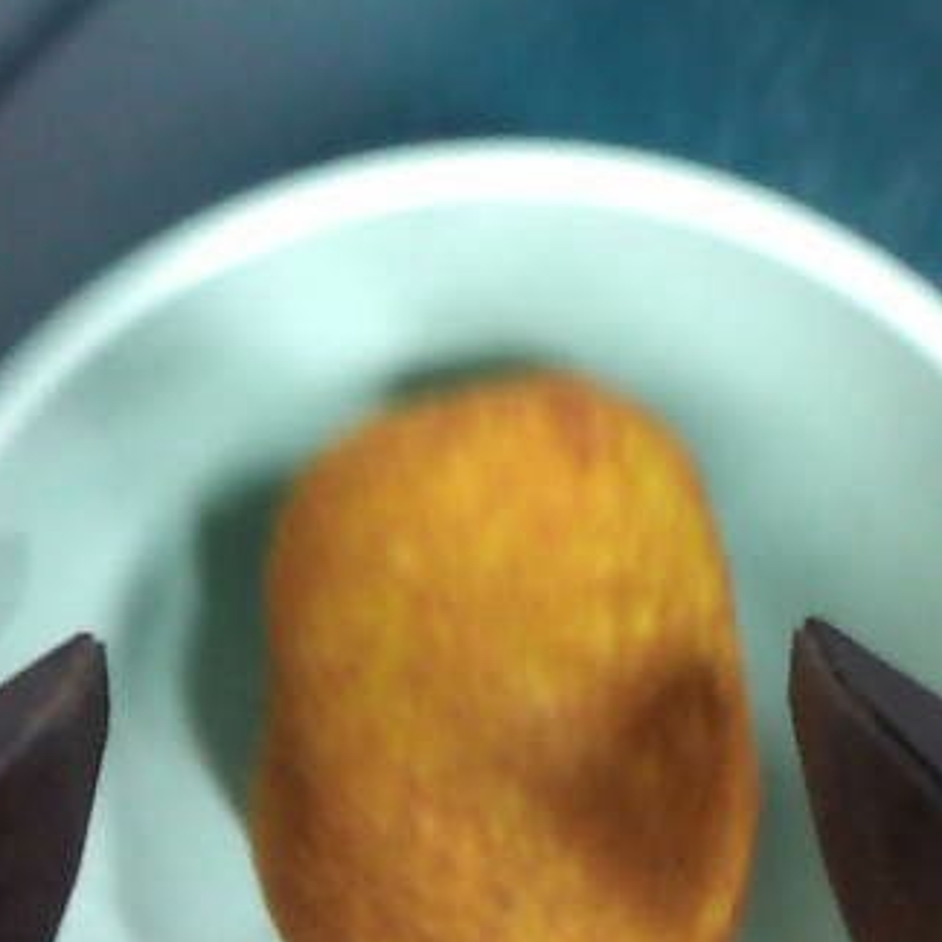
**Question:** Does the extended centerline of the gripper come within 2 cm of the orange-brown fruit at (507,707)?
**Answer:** yep

